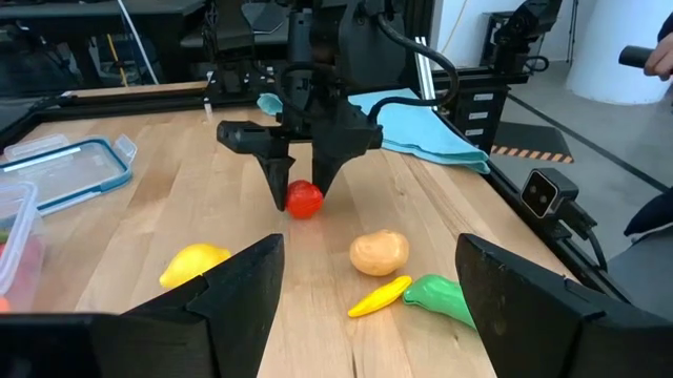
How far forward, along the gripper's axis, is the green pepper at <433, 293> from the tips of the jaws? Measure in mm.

Roughly 145 mm ahead of the tips.

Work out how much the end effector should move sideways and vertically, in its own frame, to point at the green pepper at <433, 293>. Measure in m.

To line the gripper up with the green pepper at <433, 293> in its own frame, it should move 0.069 m to the right and 0.123 m down.

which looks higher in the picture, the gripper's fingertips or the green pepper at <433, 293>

The gripper's fingertips are higher in the picture.

